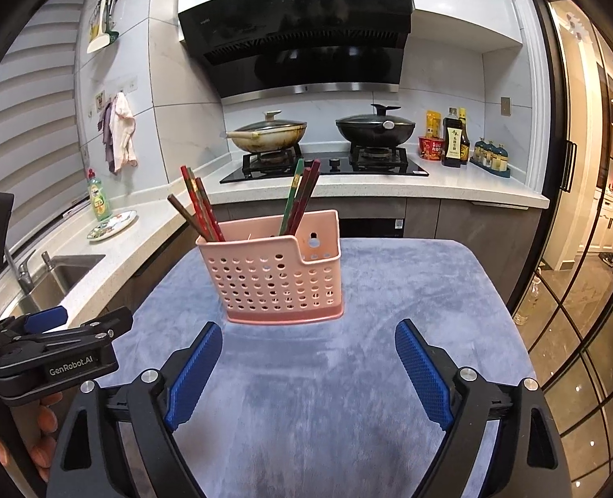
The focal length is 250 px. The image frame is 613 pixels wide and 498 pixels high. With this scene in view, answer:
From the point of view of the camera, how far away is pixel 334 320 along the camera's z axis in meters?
0.35

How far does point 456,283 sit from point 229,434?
42.1 cm

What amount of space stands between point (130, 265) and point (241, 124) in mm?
1020

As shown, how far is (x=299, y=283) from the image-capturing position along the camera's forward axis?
321mm

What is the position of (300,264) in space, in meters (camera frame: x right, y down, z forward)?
(-0.007, 0.019, 0.302)

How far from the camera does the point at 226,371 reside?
0.948ft

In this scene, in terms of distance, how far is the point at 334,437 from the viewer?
0.663 feet

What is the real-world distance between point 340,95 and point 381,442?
130.7 centimetres

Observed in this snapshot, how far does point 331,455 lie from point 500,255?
0.98 metres

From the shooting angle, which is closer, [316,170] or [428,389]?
[428,389]

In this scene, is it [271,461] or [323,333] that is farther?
[323,333]

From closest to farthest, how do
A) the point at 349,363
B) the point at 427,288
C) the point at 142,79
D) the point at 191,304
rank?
the point at 349,363 < the point at 427,288 < the point at 191,304 < the point at 142,79

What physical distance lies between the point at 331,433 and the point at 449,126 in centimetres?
109.6

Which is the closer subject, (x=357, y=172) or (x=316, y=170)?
(x=316, y=170)

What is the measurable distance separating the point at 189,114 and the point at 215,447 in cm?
110.8

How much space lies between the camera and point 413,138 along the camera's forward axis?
1.13m

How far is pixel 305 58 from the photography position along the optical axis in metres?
0.86

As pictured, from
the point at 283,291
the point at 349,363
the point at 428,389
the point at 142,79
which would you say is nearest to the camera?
the point at 428,389

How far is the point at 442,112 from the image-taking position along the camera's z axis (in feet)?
3.32

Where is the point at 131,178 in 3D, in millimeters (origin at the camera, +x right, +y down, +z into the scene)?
(-700, -290, 781)

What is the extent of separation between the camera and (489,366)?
23.0 centimetres

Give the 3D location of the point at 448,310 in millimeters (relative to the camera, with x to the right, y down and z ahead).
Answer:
(221, 94, 329)

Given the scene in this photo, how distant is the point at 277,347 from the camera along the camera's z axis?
320 millimetres
